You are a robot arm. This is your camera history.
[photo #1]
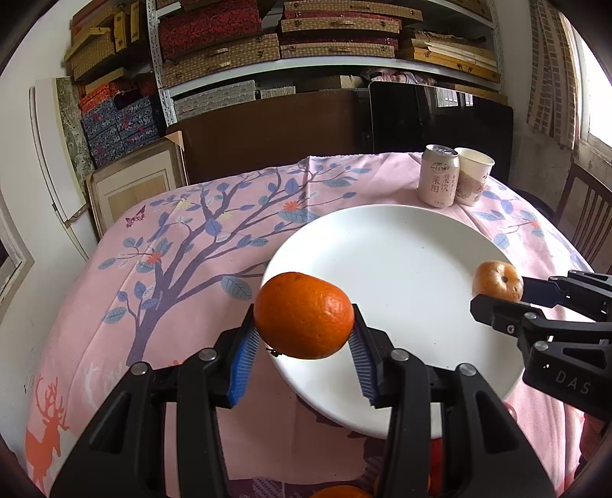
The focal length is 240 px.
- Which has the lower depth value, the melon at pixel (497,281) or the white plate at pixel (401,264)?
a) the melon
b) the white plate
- a
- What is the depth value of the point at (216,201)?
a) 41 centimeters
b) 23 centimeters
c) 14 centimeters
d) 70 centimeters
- a
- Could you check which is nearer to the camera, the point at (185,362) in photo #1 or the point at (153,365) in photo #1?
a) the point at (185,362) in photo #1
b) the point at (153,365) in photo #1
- a
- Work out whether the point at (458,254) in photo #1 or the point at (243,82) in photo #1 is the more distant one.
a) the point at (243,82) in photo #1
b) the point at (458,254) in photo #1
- a
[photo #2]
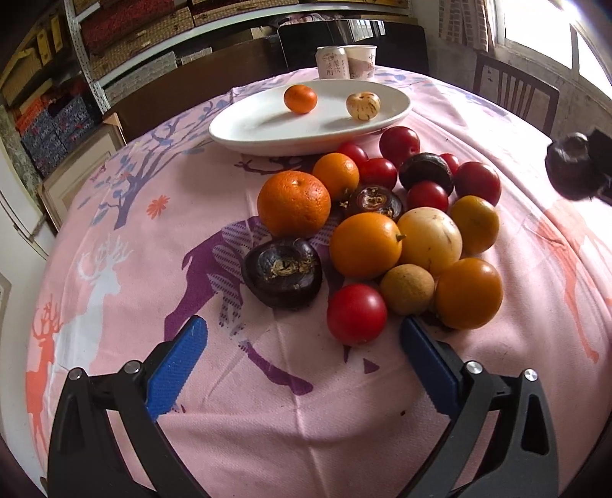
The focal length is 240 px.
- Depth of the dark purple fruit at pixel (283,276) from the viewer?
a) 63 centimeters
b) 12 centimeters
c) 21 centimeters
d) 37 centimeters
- b
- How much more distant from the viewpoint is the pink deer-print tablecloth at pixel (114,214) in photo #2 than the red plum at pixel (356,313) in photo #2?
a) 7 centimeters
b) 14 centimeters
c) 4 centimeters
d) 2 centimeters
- b
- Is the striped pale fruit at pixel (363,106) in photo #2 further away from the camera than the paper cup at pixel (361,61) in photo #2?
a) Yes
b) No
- b
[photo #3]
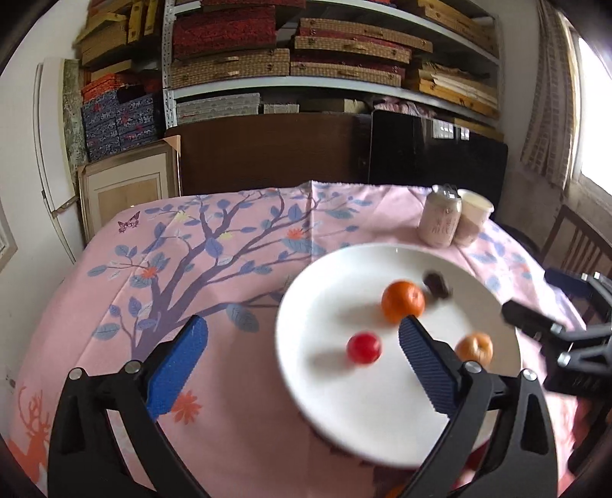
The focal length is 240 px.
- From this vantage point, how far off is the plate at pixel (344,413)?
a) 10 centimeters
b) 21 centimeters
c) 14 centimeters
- c
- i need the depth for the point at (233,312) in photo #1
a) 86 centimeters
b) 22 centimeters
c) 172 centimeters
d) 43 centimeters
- b
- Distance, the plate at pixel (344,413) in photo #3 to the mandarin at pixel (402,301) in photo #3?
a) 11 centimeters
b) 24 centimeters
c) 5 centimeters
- a
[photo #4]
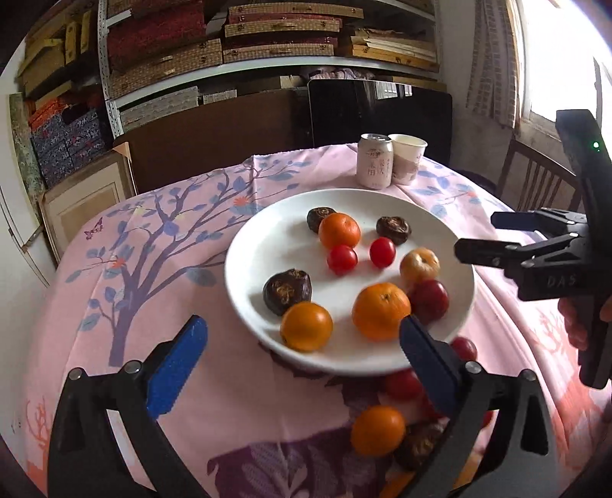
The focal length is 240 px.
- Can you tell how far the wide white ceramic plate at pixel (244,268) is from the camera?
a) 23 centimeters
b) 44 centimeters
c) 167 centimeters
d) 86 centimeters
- a
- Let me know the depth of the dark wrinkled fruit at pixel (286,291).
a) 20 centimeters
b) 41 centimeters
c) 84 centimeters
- a
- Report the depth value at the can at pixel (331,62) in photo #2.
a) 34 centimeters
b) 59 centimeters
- a
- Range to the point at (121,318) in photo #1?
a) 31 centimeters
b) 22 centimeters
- b
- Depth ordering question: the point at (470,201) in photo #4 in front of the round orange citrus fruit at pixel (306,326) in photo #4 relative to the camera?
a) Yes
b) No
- b
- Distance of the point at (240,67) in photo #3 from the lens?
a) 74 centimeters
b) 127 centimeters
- a
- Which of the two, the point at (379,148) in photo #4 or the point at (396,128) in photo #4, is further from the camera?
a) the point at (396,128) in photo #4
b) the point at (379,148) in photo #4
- a
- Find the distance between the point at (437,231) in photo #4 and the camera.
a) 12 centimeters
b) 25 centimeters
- b
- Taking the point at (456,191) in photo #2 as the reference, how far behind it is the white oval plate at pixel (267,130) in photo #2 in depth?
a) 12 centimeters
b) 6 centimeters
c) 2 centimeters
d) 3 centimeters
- a
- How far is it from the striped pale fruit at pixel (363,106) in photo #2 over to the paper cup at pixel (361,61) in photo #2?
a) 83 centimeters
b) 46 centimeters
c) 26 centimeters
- c
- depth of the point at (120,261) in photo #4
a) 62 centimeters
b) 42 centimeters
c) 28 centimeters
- c
